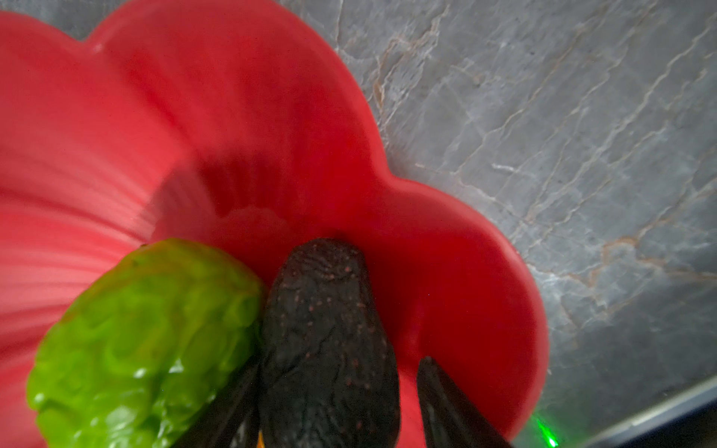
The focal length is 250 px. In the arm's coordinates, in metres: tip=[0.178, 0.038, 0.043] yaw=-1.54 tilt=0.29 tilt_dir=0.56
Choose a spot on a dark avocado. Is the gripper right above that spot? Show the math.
Dark avocado: at (329, 341)
Where the gripper would land: (339, 367)
Gap right in the image ~ -0.001 m
Gap up in the image ~ 0.019 m
Image right, in the arm's axes = (cos(yaw), sin(yaw)) = (cos(-1.54), sin(-1.54)) = (0.031, -1.000)
Image up, in the arm's axes = (-sin(yaw), cos(yaw)) = (1.000, 0.031)
Move = gap right * image right + gap up * image up = -0.001 * (0.031, -1.000) + 0.019 * (1.000, 0.031) = (0.019, 0.002) m
New position = tip + move = (0.178, 0.038) + (0.019, 0.002) = (0.197, 0.040) m
Length of the move = sqrt(0.019**2 + 0.002**2) = 0.019 m
Lined up (within 0.02 m)? 0.019 < 0.02, so yes
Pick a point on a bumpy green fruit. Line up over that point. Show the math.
Bumpy green fruit: at (148, 341)
Where the gripper would land: (339, 367)
Gap right in the image ~ -0.052 m
Gap up in the image ~ 0.023 m
Image right, in the arm's axes = (cos(yaw), sin(yaw)) = (cos(-1.54), sin(-1.54)) = (0.031, -1.000)
Image up, in the arm's axes = (-sin(yaw), cos(yaw)) = (1.000, 0.031)
Move = gap right * image right + gap up * image up = -0.052 * (0.031, -1.000) + 0.023 * (1.000, 0.031) = (0.021, 0.053) m
New position = tip + move = (0.178, 0.038) + (0.021, 0.053) = (0.199, 0.091) m
Length of the move = sqrt(0.021**2 + 0.053**2) = 0.057 m
Lined up to begin with (within 0.02 m)? 0.057 >= 0.02, so no
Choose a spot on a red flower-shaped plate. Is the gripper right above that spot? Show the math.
Red flower-shaped plate: at (232, 116)
Where the gripper would land: (339, 367)
Gap right in the image ~ -0.037 m
Gap up in the image ~ 0.085 m
Image right, in the arm's axes = (cos(yaw), sin(yaw)) = (cos(-1.54), sin(-1.54)) = (0.031, -1.000)
Image up, in the arm's axes = (-sin(yaw), cos(yaw)) = (1.000, 0.031)
Move = gap right * image right + gap up * image up = -0.037 * (0.031, -1.000) + 0.085 * (1.000, 0.031) = (0.084, 0.040) m
New position = tip + move = (0.178, 0.038) + (0.084, 0.040) = (0.262, 0.078) m
Length of the move = sqrt(0.084**2 + 0.040**2) = 0.093 m
Lined up (within 0.02 m)? 0.093 >= 0.02, so no
